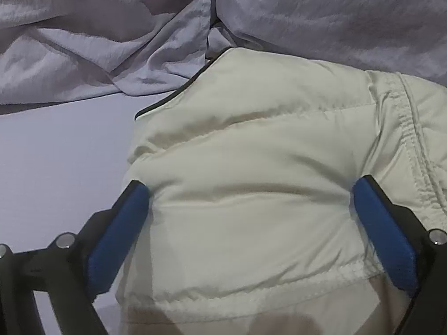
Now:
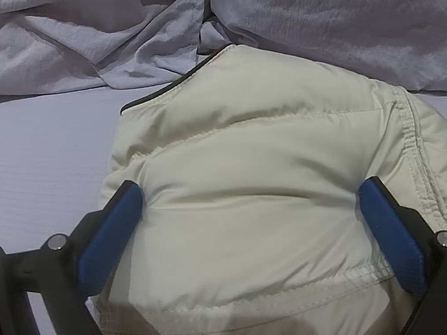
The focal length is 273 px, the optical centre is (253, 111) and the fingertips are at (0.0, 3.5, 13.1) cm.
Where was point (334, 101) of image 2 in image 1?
[330, 98]
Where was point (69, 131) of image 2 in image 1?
[87, 137]
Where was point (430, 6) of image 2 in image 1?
[425, 7]
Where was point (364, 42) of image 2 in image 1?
[362, 44]
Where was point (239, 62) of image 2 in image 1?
[237, 64]
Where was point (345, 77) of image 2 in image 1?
[341, 74]
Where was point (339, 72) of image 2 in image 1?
[336, 69]
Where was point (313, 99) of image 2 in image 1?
[308, 97]
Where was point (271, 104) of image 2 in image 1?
[268, 105]
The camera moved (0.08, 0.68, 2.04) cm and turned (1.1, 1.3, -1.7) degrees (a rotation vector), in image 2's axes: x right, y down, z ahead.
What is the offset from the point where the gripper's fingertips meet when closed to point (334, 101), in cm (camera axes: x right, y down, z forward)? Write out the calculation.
Same point in image 1: (330, 98)
Lens distortion: small
With the camera's turn undone = (330, 98) rotated by (-1.1, -1.3, 1.7) degrees = (324, 105)
Shift in x = 324 - 334 = -10 px
Pixels from centre = 324 - 253 = 71 px
Depth = (focal length * move right - pixels from centre * move ahead) / shift = (273 * 0.08 - 71 * 2.04) / (-10) = (21.84 - 144.84) / (-10) = -123 / (-10) = 12.3 cm
Right of the camera ≈ 3.8 cm
Down from the camera ≈ -0.5 cm
From the fingertips = (right, down, depth) - fingertips = (3.8, -0.5, 12.3) - (0.0, 3.5, 13.1) = (3.8, -4.0, -0.8) cm
If I closed now, would that point be between the fingertips? no
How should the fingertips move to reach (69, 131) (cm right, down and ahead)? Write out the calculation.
Same point in image 1: (87, 137)
Lens distortion: too large to triangulate
Depth ≈ 21.9 cm
Right of the camera ≈ -17.6 cm
Down from the camera ≈ 1.9 cm
From the fingertips = (right, down, depth) - fingertips = (-17.6, 1.9, 21.9) - (0.0, 3.5, 13.1) = (-17.6, -1.6, 8.8) cm
If I closed now, would that point be between the fingertips? no
